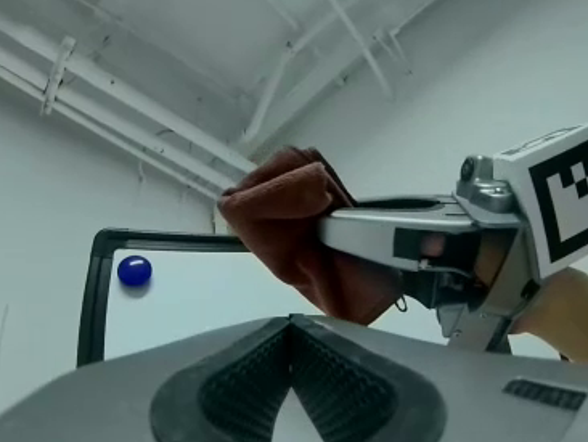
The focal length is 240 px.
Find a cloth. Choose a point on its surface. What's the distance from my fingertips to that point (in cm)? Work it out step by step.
Where the fingertips would meet: pixel (301, 309), depth ≈ 11.0 cm
Cloth: pixel (273, 211), depth ≈ 17.2 cm
Ahead = object depth - fingertip depth = 17.2 - 11.0 = 6.2 cm
Right of the fingertips ≈ -1.6 cm
Down from the fingertips ≈ -4.4 cm
Distance = √(ahead² + right² + down²) = √(6.2² + (-1.6)² + (-4.4)²) = 7.8 cm
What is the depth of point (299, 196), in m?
0.170
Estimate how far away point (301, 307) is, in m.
0.255
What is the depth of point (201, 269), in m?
0.241
